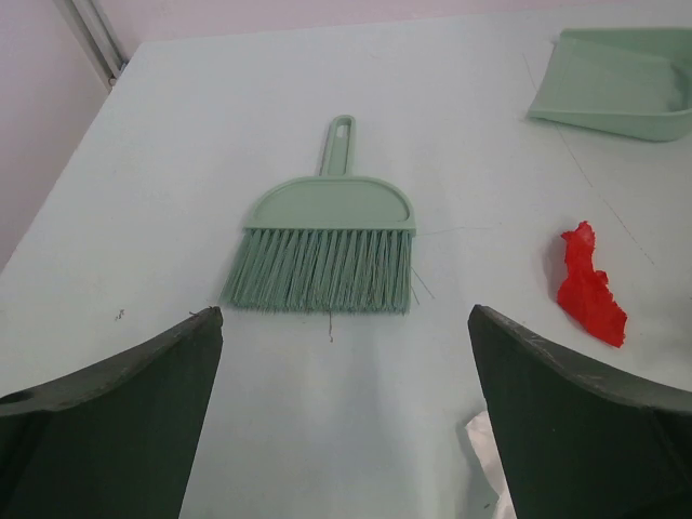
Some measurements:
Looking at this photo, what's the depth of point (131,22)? About 47.7 centimetres from the camera.
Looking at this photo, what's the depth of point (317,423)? About 22.2 centimetres from the camera.
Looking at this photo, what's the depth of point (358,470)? About 20.7 centimetres from the camera.
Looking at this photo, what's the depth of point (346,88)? About 40.7 centimetres from the camera.
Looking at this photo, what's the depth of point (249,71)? About 43.9 centimetres from the camera.
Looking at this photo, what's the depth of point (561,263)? About 27.0 centimetres from the camera.
